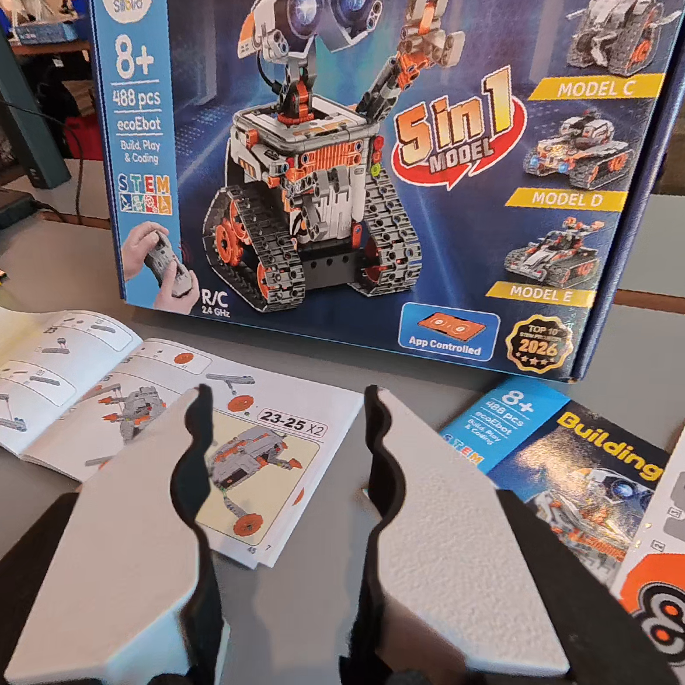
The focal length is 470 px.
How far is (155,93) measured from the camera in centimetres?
31.3

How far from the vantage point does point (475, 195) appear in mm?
256

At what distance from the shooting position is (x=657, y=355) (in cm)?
30.3

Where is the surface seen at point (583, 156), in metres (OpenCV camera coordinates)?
(0.103, -0.076, 0.238)

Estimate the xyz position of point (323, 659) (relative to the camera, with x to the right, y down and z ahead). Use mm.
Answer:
(-8, 131, 172)

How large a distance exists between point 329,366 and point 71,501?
24.3 cm

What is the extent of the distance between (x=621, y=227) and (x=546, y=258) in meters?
0.031

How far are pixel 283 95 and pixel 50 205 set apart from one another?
0.482 meters

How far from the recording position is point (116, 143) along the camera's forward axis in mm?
332

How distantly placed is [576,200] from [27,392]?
333mm

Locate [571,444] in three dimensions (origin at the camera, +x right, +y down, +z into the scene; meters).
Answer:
(0.116, 0.056, 0.250)

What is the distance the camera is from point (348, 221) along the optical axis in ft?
0.926

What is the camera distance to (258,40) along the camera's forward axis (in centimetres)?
28.2

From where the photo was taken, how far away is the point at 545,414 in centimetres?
26.5

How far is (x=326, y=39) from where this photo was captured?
26.8cm

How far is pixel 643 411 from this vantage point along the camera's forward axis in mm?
269
